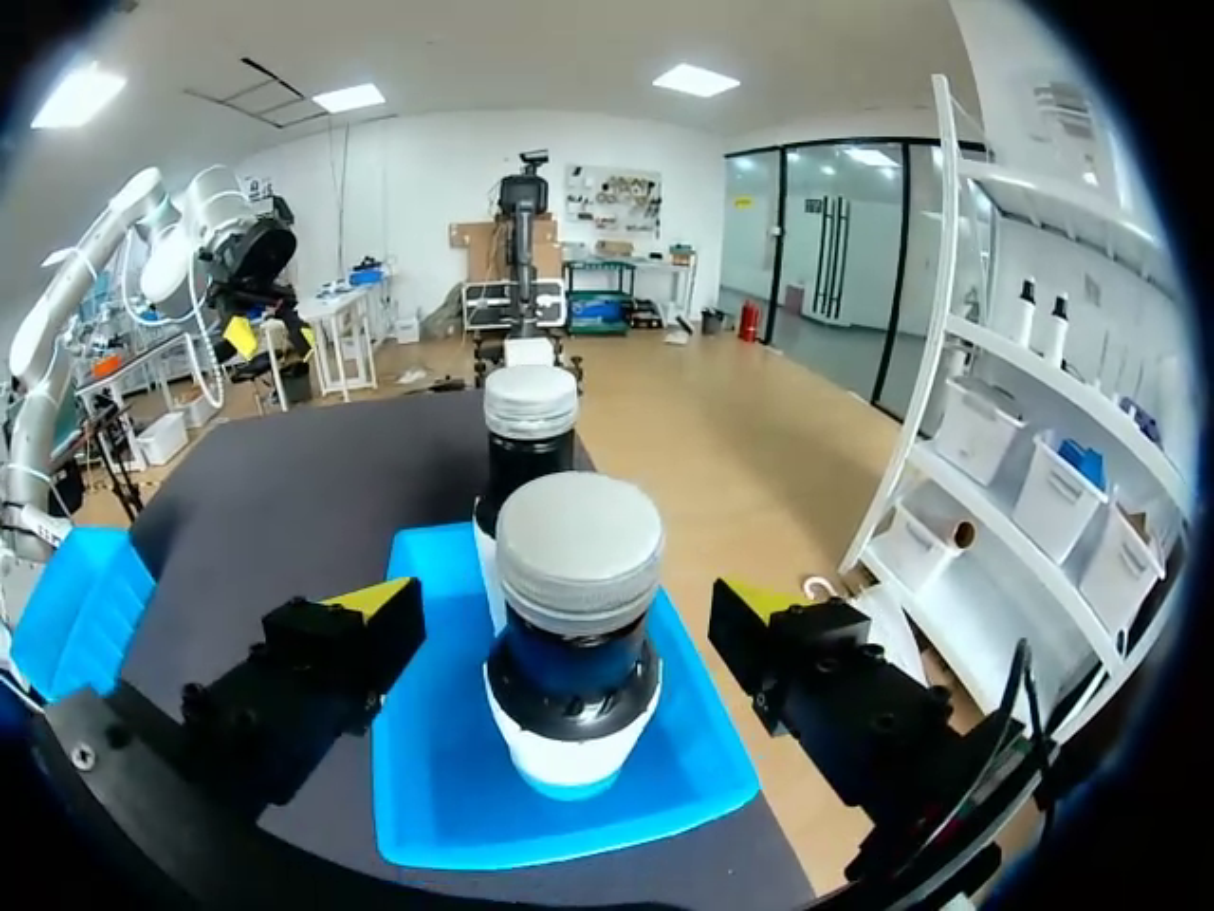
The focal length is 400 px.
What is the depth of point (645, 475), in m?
1.849
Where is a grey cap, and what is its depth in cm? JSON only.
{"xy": [579, 532], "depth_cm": 7.9}
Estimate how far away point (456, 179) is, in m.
3.229
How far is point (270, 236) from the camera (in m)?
0.289
